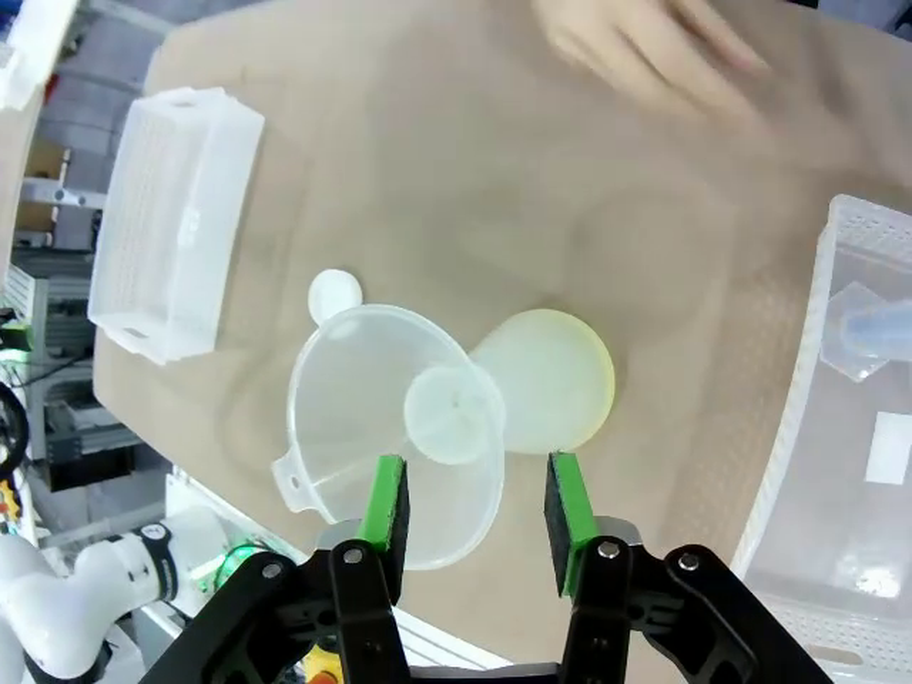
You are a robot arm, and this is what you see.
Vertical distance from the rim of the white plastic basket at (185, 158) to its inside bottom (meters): 0.07
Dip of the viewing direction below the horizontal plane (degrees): 65
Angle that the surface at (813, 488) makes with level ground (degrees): 0
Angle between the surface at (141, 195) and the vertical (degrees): 9
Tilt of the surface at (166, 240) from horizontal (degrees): 3
